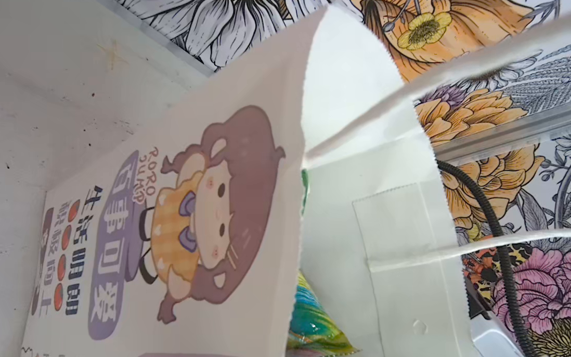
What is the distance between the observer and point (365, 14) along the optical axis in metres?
0.465

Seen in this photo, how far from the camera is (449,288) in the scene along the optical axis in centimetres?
20.2

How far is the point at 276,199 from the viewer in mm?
101

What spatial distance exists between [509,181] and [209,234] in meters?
0.749

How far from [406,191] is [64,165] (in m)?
0.281

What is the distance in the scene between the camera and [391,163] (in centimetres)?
20.8

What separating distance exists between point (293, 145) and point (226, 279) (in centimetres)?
4.3

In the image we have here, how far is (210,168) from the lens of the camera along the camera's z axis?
0.127m

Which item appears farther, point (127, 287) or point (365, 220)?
point (365, 220)

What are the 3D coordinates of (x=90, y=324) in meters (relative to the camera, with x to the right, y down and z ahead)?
(-0.098, 0.069, 0.165)

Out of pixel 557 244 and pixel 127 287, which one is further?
pixel 557 244

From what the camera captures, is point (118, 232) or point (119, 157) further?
point (119, 157)

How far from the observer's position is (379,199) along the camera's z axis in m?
0.217

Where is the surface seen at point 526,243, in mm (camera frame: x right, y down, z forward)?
(443, 117, 665)

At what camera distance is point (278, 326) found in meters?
0.086

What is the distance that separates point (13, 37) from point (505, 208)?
78.5cm

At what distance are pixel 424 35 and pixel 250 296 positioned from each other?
1.628ft

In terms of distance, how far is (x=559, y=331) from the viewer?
0.599 meters

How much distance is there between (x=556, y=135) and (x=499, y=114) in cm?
10.9

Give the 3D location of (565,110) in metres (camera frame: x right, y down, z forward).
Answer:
(0.493, -0.108, 0.665)

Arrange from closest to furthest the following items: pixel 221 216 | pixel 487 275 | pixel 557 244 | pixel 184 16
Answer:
pixel 221 216
pixel 184 16
pixel 557 244
pixel 487 275

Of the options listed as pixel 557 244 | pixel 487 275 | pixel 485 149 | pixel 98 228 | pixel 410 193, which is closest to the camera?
pixel 98 228

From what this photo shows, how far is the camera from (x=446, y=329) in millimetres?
199
